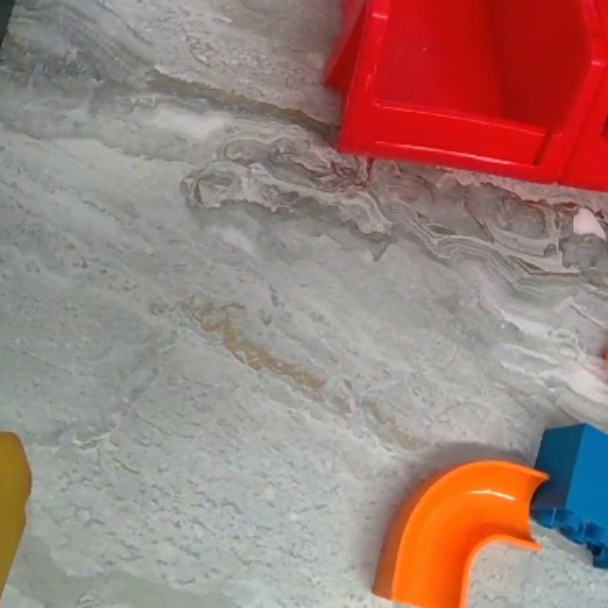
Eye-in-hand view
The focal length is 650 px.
Question: Should I tell a person facing the camera to turn to their right from the blue brick at column 587, row 495 to find the curved orange arch?
A) no
B) yes
Answer: B)

Question: Suppose the picture is reflected across a vertical line. Would the curved orange arch then sit to the left or right of the blue brick at column 587, row 495?
A) left
B) right
Answer: B)

